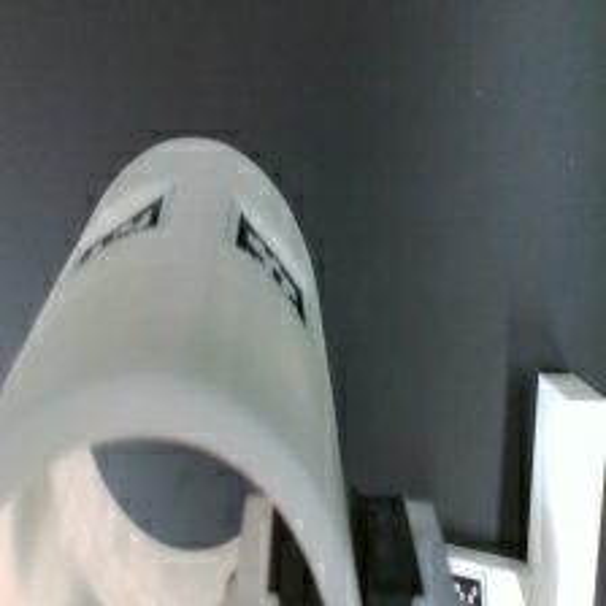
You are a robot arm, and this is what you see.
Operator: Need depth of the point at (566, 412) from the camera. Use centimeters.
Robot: 22.2 cm.
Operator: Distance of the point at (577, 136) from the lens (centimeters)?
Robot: It's about 23.7 cm away.
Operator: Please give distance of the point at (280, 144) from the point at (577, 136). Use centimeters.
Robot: It's about 16.5 cm.
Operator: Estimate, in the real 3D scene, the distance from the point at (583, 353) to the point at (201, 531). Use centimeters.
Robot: Close to 22.9 cm.
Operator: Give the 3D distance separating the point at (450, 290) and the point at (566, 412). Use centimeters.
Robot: My estimate is 6.7 cm.
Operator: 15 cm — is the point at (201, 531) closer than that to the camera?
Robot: No.
